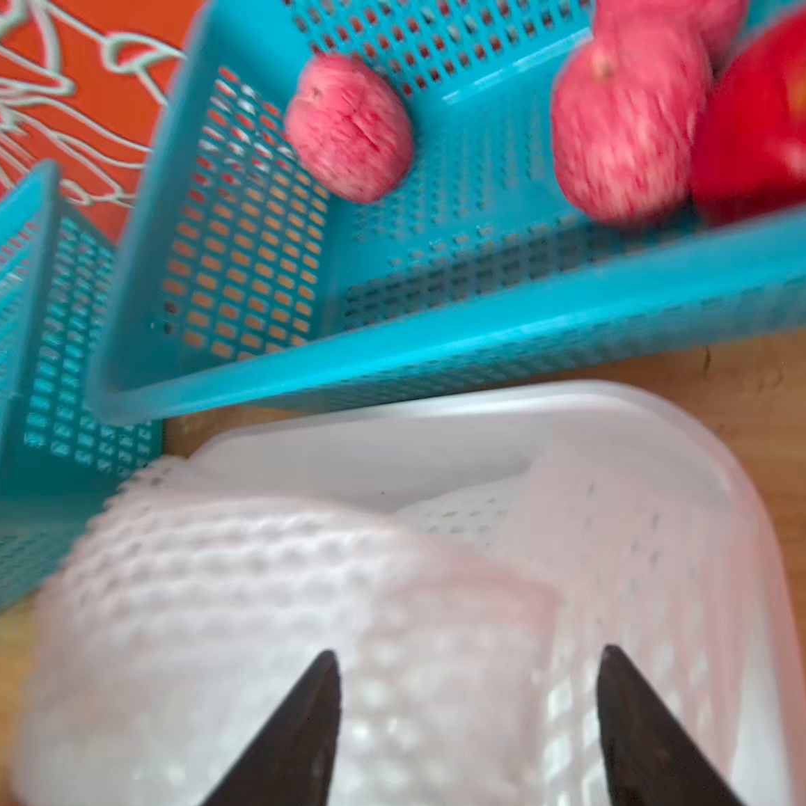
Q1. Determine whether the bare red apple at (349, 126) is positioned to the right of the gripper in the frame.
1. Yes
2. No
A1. 2

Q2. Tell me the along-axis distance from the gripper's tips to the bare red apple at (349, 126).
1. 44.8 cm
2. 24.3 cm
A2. 2

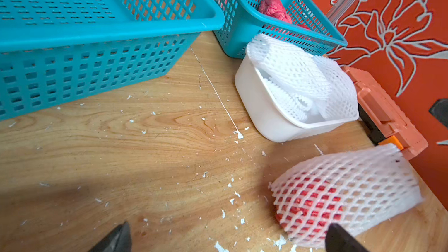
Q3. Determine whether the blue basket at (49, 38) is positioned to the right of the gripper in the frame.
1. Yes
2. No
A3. 2

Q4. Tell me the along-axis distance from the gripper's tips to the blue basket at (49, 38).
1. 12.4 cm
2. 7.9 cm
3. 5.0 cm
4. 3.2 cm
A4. 3

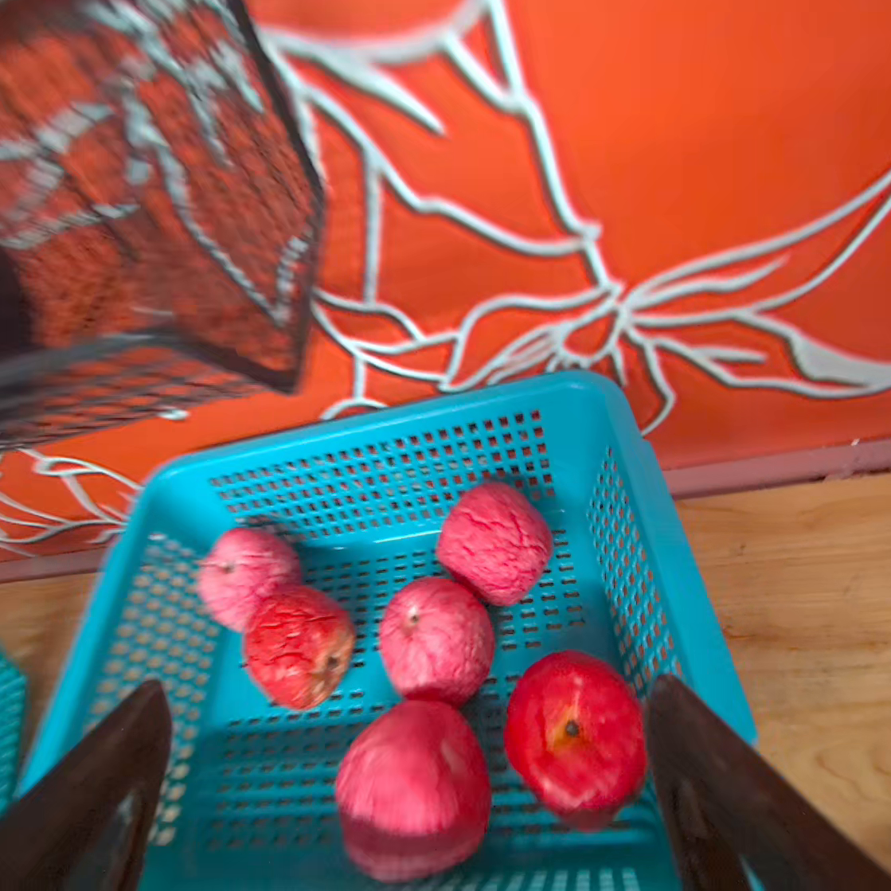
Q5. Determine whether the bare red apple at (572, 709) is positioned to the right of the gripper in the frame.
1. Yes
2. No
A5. 1

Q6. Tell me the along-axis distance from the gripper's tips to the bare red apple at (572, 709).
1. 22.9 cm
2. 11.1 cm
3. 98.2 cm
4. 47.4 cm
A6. 2

